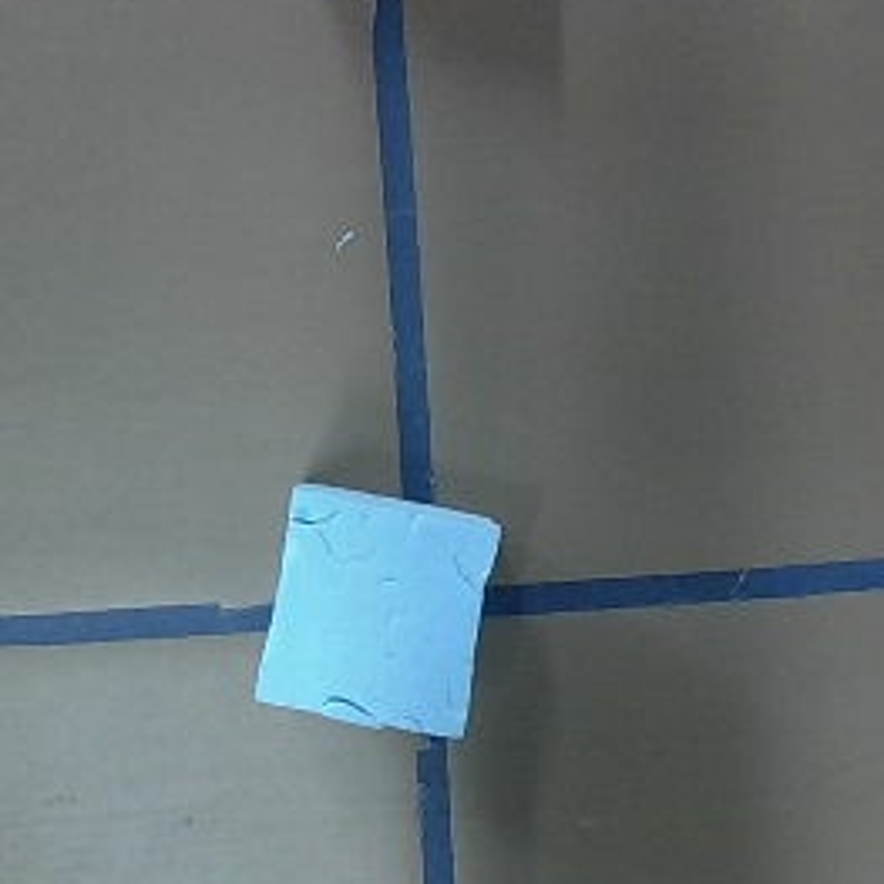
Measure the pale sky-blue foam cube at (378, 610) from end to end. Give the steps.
Actual size ≈ 6.3 cm
Opposite edges: (357, 724), (399, 502)
Size in pixels = √((399 − 357)² + (724 − 502)²) = 226 px
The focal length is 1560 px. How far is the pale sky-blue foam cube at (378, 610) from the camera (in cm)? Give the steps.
Depth = focal length × actual size ÷ size in pixels = 1560 × 6.3 ÷ 226 = 43.5 cm
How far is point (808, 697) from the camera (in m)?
0.50
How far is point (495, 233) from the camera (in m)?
0.48
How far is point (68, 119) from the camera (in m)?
0.47
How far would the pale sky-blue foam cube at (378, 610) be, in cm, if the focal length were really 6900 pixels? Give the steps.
Depth = focal length × actual size ÷ size in pixels = 6900 × 6.3 ÷ 226 = 192.3 cm
